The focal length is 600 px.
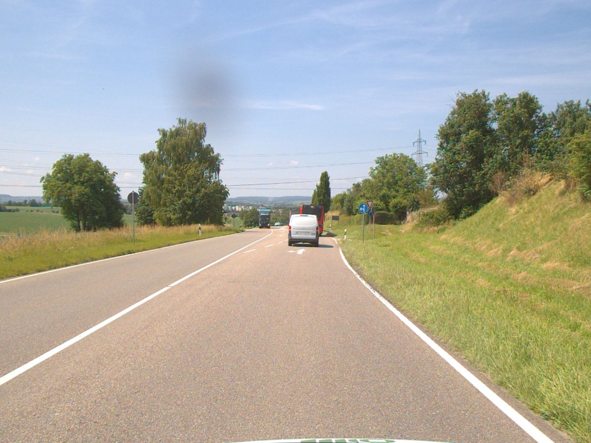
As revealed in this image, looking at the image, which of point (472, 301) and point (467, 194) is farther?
point (467, 194)

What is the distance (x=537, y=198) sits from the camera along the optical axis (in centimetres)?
2294

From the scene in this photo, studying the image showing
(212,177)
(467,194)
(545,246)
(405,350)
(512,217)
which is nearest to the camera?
(405,350)

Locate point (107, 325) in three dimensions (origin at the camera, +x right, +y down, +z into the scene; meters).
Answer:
(-2.71, 1.42, 8.70)

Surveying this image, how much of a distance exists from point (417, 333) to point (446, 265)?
13357 millimetres

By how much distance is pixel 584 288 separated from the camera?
39.0ft

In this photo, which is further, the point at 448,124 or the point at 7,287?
the point at 448,124

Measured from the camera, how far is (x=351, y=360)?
6.55 metres

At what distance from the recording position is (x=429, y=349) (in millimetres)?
7149

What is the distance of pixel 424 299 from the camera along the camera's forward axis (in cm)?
1020

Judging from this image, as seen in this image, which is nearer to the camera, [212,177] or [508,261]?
[508,261]

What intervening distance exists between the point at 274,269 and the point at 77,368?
1254cm

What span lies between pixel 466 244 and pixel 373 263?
562cm

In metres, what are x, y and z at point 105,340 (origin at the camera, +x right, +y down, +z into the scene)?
(-2.41, 1.43, 7.66)

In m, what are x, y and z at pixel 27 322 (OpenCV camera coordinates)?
(-3.88, 1.40, 8.79)

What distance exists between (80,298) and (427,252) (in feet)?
58.4

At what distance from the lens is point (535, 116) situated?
4806 centimetres

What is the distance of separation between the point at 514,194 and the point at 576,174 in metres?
6.23

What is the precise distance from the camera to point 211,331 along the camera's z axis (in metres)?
8.21

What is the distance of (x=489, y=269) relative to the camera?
57.2ft

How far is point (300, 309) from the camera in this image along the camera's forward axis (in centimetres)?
1020

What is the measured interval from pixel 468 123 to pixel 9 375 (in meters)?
48.8

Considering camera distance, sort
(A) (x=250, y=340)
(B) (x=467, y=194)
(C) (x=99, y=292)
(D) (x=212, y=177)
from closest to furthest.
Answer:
(A) (x=250, y=340) → (C) (x=99, y=292) → (B) (x=467, y=194) → (D) (x=212, y=177)
